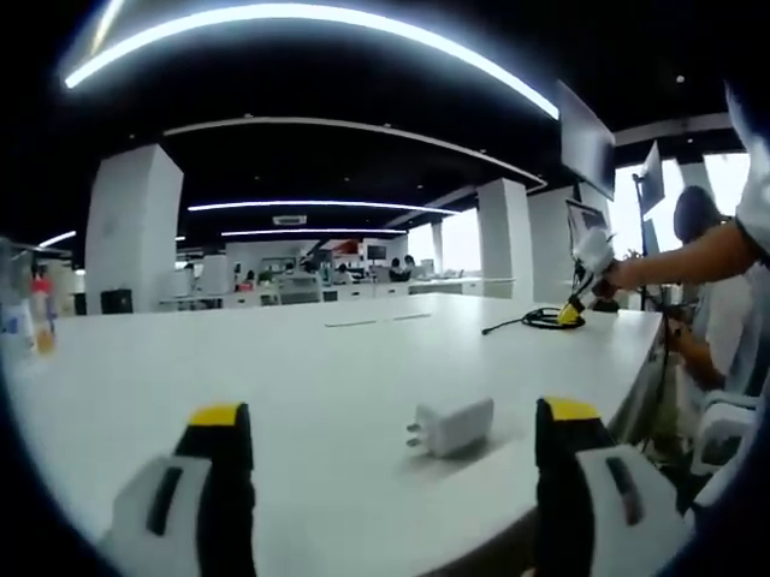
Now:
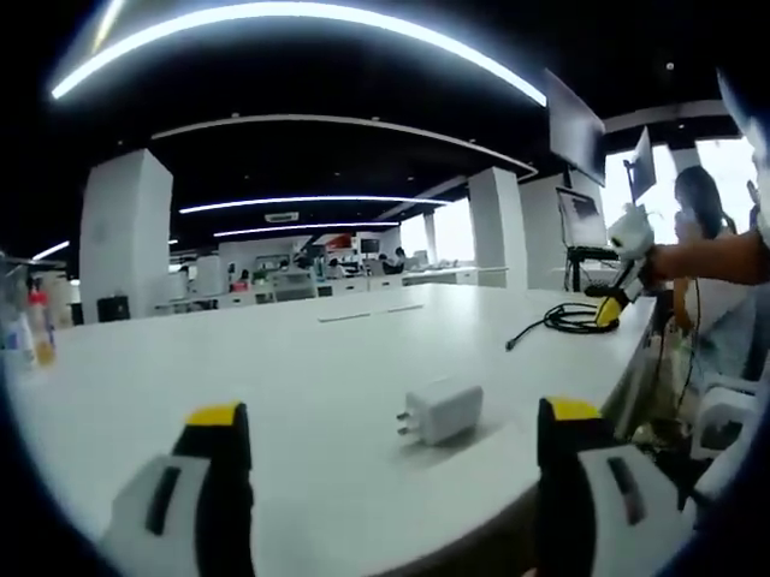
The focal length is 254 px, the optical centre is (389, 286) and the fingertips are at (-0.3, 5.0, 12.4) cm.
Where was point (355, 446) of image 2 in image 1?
[361, 456]
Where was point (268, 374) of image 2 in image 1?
[272, 377]
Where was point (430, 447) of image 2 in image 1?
[438, 459]
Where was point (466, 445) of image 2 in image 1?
[475, 458]
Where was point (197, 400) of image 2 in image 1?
[199, 399]
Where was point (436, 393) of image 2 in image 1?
[447, 405]
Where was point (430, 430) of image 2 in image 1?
[439, 442]
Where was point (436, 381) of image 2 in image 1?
[447, 392]
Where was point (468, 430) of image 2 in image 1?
[478, 442]
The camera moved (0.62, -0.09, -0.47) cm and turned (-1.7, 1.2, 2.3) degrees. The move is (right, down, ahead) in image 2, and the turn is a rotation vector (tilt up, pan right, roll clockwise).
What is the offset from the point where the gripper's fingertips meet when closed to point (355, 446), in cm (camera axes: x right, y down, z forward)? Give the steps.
In image 1: (361, 456)
Lens distortion: too large to triangulate
Estimated depth ~ 15.5 cm
Right of the camera ~ -2.5 cm
Down from the camera ~ 11.5 cm
Offset = (right, down, depth) - fingertips = (-2.5, 11.5, 15.5) - (-0.3, 5.0, 12.4) = (-2.2, 6.5, 3.1) cm
Would the fingertips close on that exact spot? no
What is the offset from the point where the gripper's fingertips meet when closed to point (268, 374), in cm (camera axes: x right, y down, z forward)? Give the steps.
In image 1: (272, 377)
Lens distortion: too large to triangulate
Estimated depth ~ 29.2 cm
Right of the camera ~ -15.9 cm
Down from the camera ~ 11.5 cm
Offset = (right, down, depth) - fingertips = (-15.9, 11.5, 29.2) - (-0.3, 5.0, 12.4) = (-15.6, 6.5, 16.8) cm
Would the fingertips close on that exact spot? no
